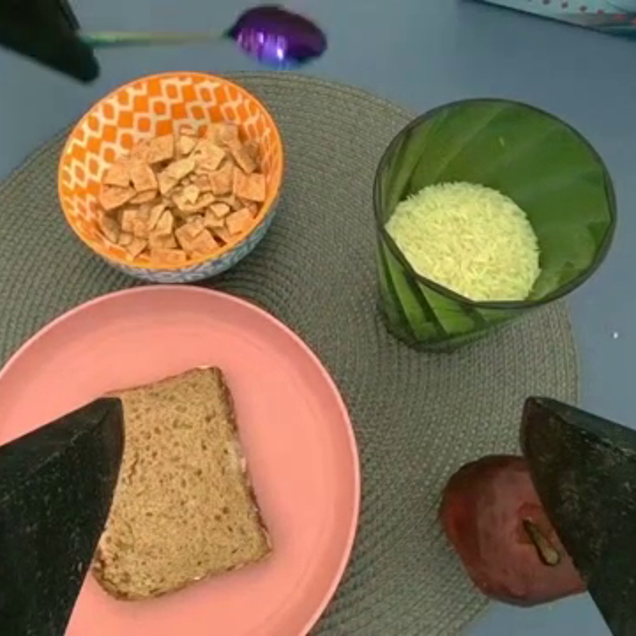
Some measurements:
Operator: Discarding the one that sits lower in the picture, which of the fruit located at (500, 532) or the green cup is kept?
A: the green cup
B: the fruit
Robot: A
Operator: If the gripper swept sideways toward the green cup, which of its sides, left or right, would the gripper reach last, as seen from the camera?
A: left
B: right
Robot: B
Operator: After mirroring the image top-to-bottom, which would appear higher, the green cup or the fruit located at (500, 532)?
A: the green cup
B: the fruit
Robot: B
